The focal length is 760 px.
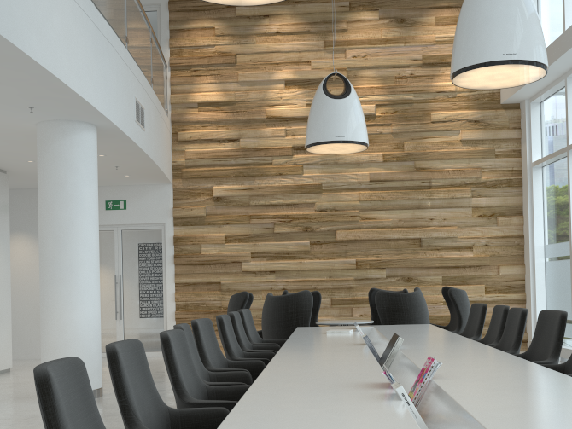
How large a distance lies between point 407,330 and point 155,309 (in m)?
7.23

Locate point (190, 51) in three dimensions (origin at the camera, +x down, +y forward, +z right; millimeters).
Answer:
(-2900, 13872, -1697)

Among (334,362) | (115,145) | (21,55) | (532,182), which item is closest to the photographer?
(334,362)

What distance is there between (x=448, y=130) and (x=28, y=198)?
7.61 meters

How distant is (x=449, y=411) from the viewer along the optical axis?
285 centimetres

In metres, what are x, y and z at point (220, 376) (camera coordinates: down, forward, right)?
(1.10, 5.06, -0.44)

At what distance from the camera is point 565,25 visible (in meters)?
11.4

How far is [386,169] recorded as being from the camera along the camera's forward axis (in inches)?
525

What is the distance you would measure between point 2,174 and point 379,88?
641 centimetres

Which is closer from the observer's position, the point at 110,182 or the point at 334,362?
the point at 334,362

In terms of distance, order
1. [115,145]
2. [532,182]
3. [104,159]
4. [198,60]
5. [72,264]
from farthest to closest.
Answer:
[198,60], [532,182], [104,159], [115,145], [72,264]

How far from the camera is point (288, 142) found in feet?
44.3

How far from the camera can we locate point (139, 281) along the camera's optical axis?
13.7 meters

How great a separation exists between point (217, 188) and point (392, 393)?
420 inches

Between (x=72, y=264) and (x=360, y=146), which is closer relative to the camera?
(x=72, y=264)

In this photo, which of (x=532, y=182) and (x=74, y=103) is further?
(x=532, y=182)

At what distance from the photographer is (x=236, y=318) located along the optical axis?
7231mm

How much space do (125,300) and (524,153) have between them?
24.6 feet

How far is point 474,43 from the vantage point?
268 inches

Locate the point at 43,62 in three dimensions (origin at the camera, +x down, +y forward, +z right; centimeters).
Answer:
(-127, 657, -204)

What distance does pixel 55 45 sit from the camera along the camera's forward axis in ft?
22.5

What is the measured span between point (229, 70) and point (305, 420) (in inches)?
463

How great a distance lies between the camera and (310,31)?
13676mm
